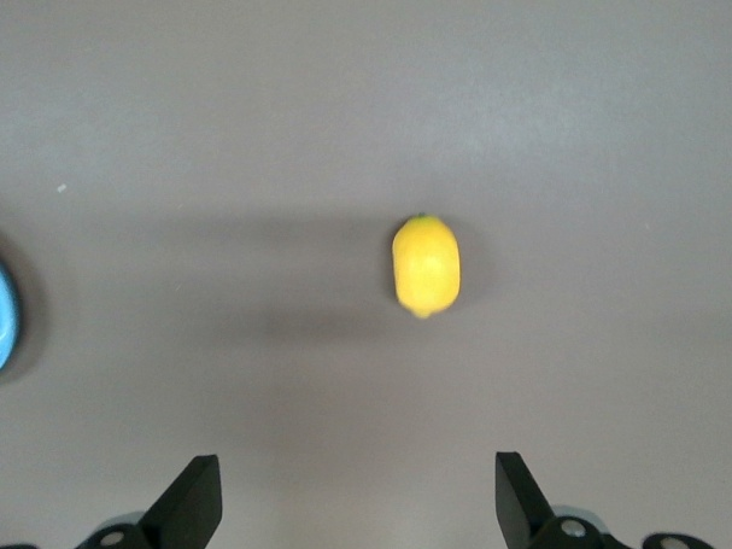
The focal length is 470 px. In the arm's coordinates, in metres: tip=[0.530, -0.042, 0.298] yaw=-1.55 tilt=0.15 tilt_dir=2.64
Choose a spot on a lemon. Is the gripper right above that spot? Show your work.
Lemon: pixel (425, 247)
Where the gripper would land: (395, 288)
Offset right in the image ≈ 0.026 m
Offset up in the image ≈ 0.038 m
Image right, in the arm's axes = (cos(yaw), sin(yaw)) = (cos(-1.55), sin(-1.55)) = (0.021, -1.000)
Image up, in the arm's axes = (-sin(yaw), cos(yaw)) = (1.000, 0.021)
Move = offset right × image right + offset up × image up = 0.026 × (0.021, -1.000) + 0.038 × (1.000, 0.021) = (0.039, -0.025) m
Goal = tip + move = (0.530, -0.042) + (0.039, -0.025) = (0.569, -0.067) m
Length of the move = √(0.039² + (-0.025)²) = 0.046 m
Lined up (within 0.02 m)? 0.046 ≥ 0.02, so no
